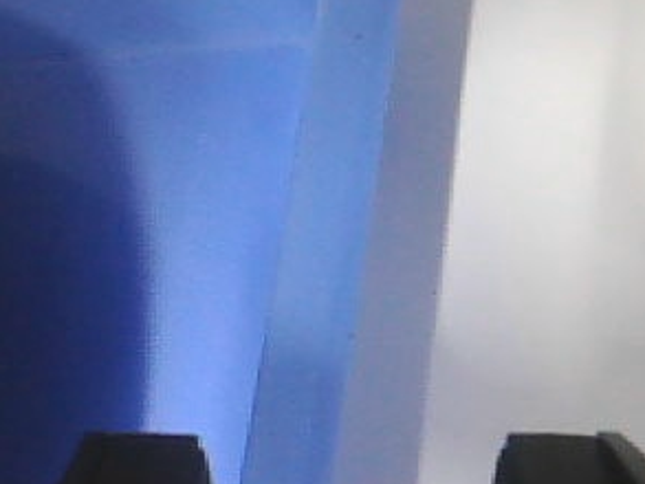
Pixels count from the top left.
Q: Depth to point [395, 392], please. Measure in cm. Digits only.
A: 17.6
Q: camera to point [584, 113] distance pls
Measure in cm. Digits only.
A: 19.5
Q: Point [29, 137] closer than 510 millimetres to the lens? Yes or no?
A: yes
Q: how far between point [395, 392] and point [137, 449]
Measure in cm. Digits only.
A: 8.0
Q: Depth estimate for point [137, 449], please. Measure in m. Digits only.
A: 0.101
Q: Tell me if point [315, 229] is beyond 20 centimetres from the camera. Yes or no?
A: no
